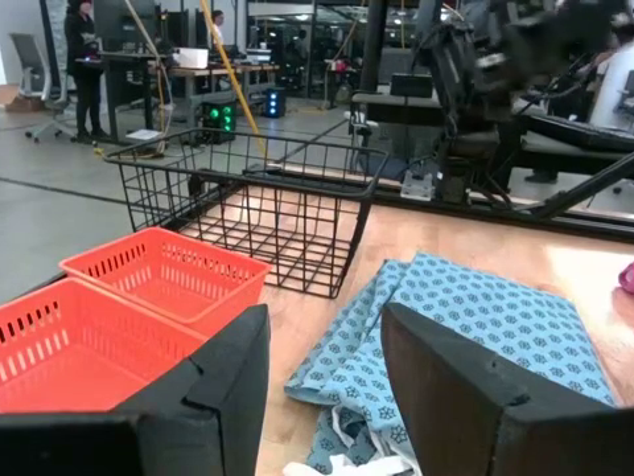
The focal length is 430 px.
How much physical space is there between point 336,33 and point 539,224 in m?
4.339

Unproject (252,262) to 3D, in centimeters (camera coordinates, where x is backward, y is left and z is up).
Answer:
(-41.7, 6.3, -2.4)

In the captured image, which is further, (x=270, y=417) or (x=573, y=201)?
(x=573, y=201)

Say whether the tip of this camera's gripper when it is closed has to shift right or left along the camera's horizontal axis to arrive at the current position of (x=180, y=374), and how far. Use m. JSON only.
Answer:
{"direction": "left", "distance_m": 0.024}

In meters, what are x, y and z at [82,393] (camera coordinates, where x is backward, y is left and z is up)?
(-0.304, 0.175, -0.116)

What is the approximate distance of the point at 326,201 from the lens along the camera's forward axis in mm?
763

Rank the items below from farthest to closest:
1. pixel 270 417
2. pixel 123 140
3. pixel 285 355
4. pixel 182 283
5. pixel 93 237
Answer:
pixel 123 140
pixel 93 237
pixel 182 283
pixel 285 355
pixel 270 417

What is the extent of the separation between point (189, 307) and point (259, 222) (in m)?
0.242

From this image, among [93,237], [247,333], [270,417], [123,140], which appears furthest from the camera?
[123,140]

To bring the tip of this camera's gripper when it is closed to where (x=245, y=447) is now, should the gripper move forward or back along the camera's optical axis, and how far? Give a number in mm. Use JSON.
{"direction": "back", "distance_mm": 36}

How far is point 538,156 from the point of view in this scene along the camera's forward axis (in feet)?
3.584

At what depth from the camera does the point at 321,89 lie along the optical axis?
476.3 centimetres

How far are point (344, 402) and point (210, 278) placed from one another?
0.707 ft

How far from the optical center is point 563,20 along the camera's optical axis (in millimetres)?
458

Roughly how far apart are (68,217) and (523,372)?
122.98 inches

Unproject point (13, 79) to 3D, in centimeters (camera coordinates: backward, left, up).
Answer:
(-435.4, 326.0, 170.0)

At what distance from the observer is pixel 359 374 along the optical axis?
305mm

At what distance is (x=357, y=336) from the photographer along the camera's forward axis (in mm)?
369

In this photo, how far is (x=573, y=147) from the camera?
1.091 m

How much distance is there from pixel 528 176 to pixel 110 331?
3.456 ft

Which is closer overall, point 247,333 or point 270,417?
point 247,333

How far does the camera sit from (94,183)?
10.562 ft

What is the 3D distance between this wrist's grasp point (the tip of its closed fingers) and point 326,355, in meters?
0.251

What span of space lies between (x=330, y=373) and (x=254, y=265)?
0.457ft

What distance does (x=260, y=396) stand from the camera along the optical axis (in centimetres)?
8.7

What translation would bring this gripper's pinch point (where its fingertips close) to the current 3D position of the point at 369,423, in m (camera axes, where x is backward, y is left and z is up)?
(-0.159, -0.030, -0.096)

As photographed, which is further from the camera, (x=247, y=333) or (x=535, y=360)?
(x=535, y=360)
